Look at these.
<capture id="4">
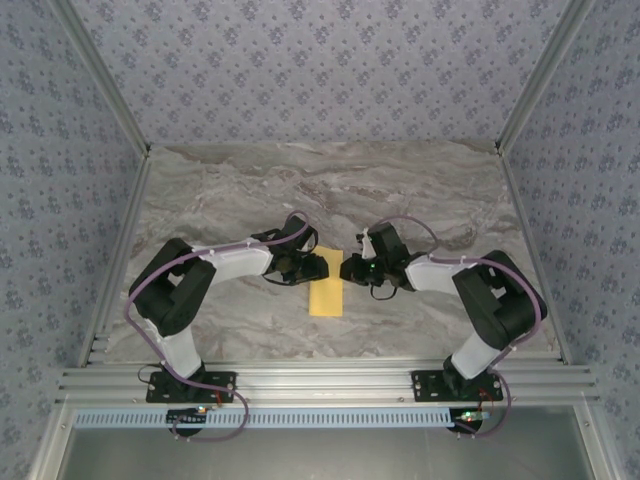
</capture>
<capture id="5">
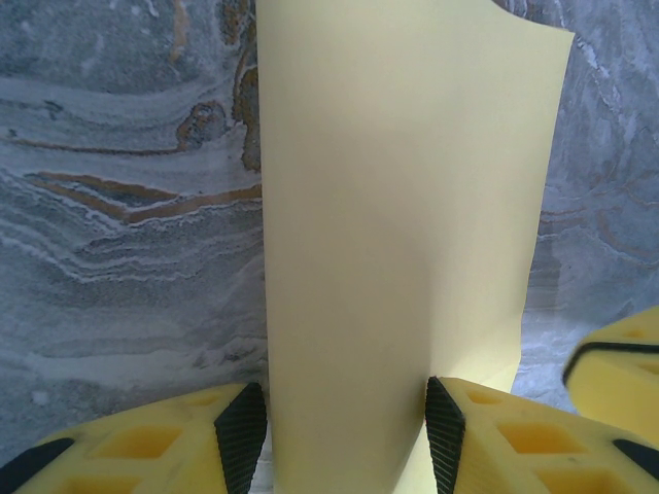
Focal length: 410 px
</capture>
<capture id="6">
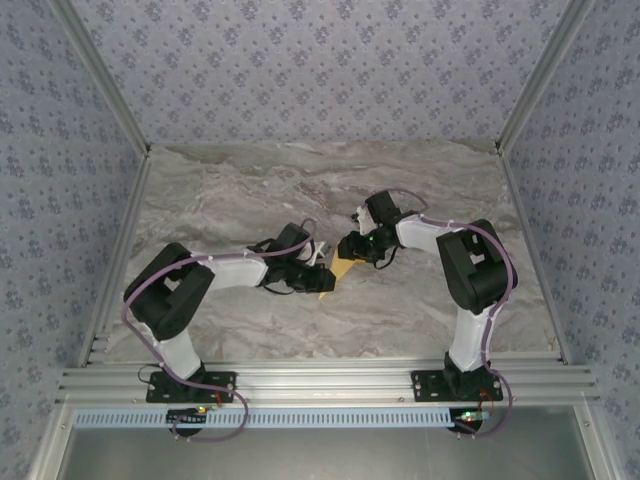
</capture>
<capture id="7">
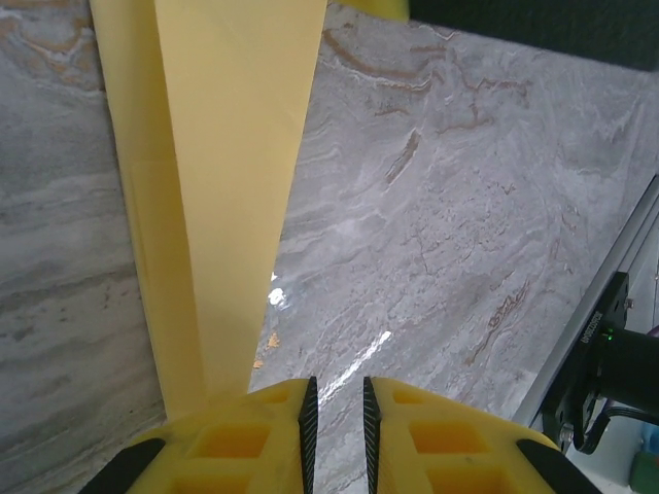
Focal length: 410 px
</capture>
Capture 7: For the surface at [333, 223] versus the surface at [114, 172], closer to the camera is the surface at [114, 172].
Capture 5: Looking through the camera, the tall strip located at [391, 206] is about 0.087 m away.
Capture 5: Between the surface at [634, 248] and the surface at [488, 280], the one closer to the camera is the surface at [488, 280].
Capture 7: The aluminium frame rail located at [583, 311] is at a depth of 0.339 m.
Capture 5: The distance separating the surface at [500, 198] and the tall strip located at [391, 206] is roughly 0.037 m.
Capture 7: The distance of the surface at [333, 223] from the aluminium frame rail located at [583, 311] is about 0.307 m.
